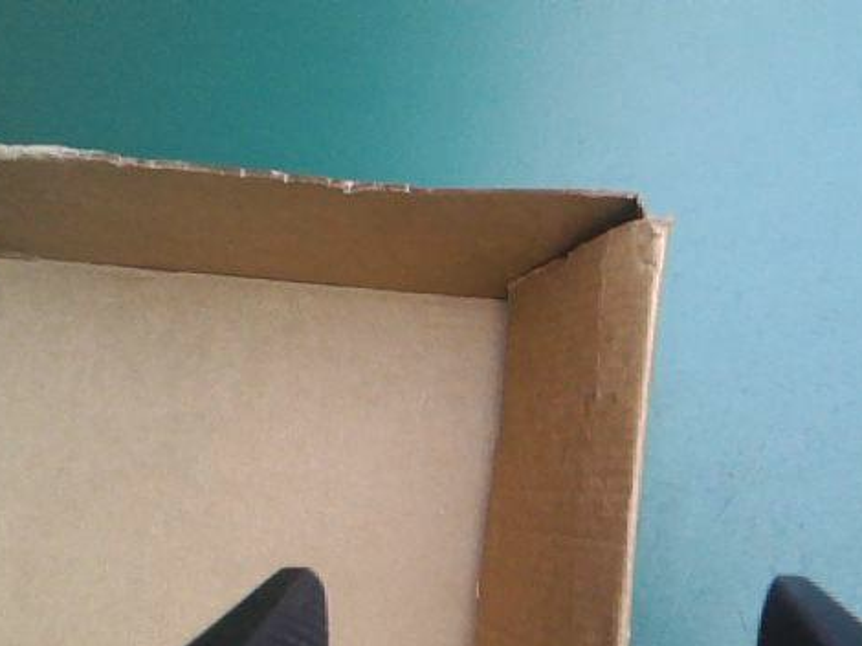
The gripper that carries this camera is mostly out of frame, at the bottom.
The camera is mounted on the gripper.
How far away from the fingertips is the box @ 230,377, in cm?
The fingertips are 22.9 centimeters from the box @ 230,377.
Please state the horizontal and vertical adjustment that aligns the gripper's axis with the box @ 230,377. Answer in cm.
Aligning the claw with the box @ 230,377 in the end effector's frame takes 10.8 centimeters to the left and 3.3 centimeters down.
